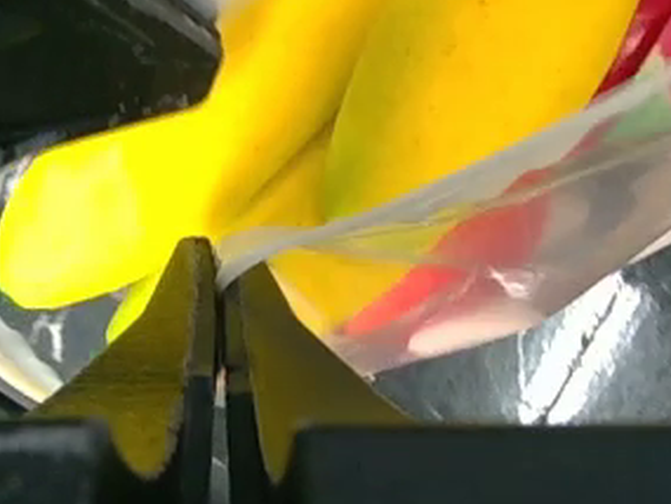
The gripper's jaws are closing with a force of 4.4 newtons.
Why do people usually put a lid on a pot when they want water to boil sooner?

The lid traps heat and steam, so the water warms up faster.

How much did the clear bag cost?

The photo can't tell me what the bag cost.

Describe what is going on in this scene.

A gripper's two pointed jaws are closed at the edge of a see-through bag. Bright yellow, banana-like shapes fill much of the view, with some red and pale items beside them. The surroundings are mostly dark, with a shiny surface reflecting light.

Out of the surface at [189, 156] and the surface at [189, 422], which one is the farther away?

The surface at [189, 156]

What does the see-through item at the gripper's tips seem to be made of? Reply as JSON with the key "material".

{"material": "plastic"}

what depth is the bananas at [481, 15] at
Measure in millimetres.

165 millimeters

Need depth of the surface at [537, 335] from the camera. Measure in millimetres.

350 millimeters

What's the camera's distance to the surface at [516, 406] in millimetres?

360 millimeters

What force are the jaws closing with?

4.4 newtons

